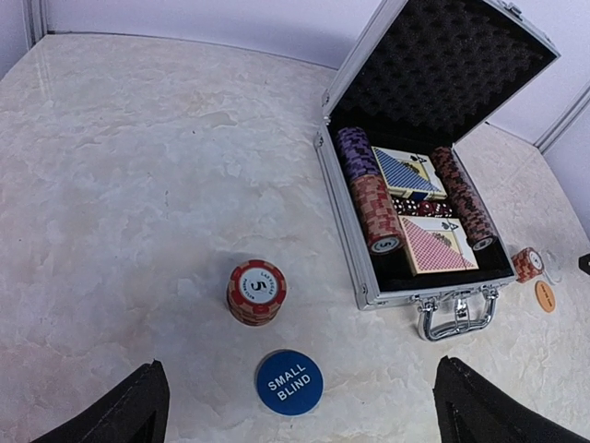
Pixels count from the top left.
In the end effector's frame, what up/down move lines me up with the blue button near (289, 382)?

11.1 cm down

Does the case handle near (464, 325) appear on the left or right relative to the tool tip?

right

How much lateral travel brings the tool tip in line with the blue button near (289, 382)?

0.5 cm left

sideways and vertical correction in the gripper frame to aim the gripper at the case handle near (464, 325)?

16.2 cm right, 12.4 cm down

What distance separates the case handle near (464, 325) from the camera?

27.6 cm

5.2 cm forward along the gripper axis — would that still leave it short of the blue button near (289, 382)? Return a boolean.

true

